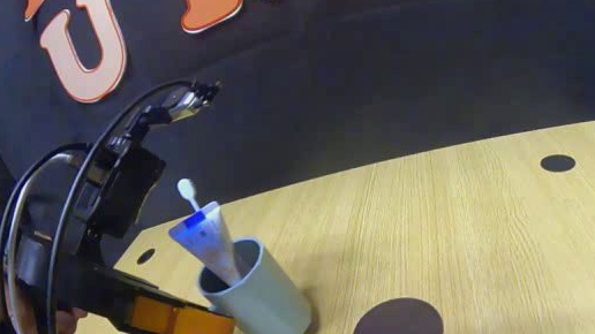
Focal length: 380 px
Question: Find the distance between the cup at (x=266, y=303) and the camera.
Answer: 31.2 centimeters

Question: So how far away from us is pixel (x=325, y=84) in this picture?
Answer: 62.7 centimeters

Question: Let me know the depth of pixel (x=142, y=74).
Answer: 69.1 centimeters

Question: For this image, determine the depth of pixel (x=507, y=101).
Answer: 54.6 centimeters

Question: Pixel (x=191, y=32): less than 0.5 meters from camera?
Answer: nope

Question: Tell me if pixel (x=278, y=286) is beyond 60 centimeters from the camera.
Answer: nope

